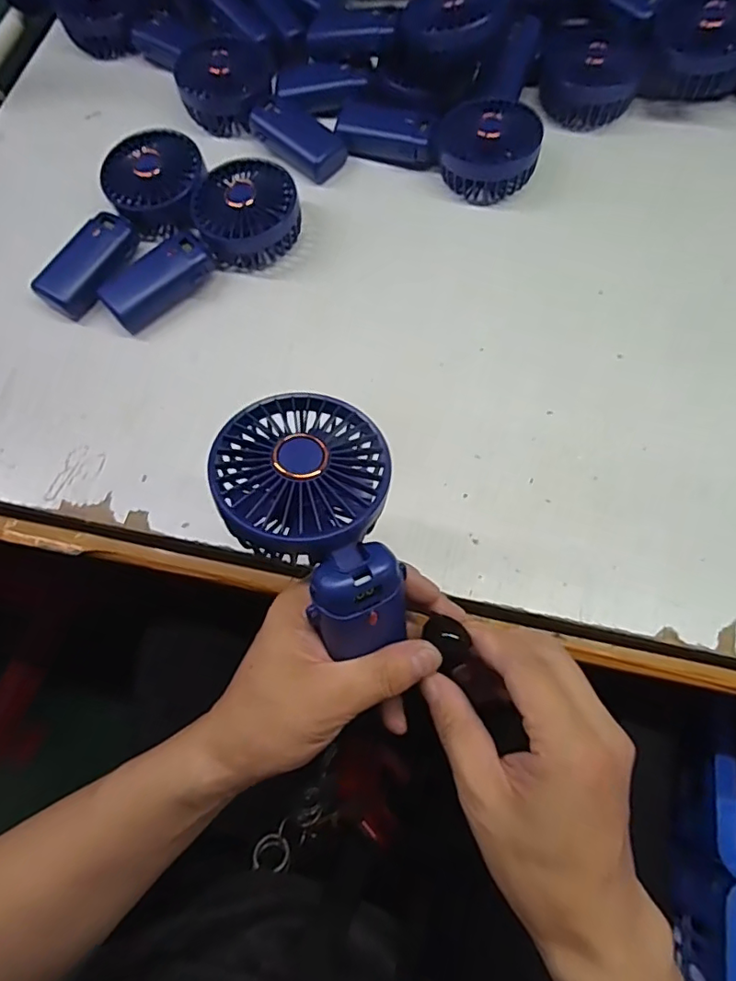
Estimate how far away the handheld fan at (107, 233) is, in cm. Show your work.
Endpoints: (181, 134), (71, 319)
True size ≈ 18.2 cm
Apparent size = √((181 − 71)² + (319 − 134)²) = 215 px
Focal length ≈ 550 px
Depth = focal length × true size ÷ apparent size = 550 × 18.2 ÷ 215 = 46.6 cm
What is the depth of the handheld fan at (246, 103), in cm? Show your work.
Endpoints: (195, 44), (316, 183)
True size ≈ 17.0 cm
Apparent size = √((316 − 195)² + (183 − 44)²) = 184 px
Depth = focal length × true size ÷ apparent size = 550 × 17.0 ÷ 184 = 50.8 cm
